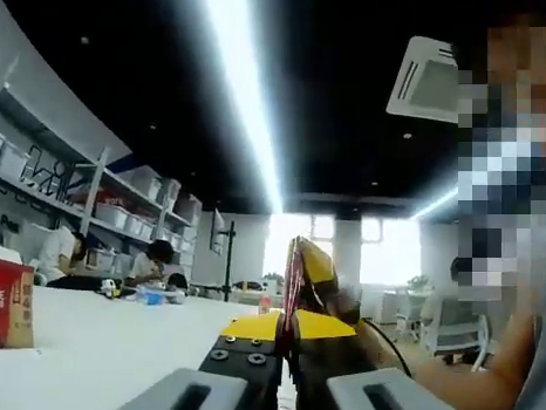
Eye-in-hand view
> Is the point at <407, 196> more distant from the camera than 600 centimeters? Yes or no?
no
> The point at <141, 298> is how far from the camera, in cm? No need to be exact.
112
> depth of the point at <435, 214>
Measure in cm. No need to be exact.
463
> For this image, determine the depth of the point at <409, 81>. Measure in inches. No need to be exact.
63
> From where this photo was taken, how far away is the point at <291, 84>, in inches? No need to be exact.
82
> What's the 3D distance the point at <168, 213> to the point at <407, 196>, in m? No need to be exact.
4.28
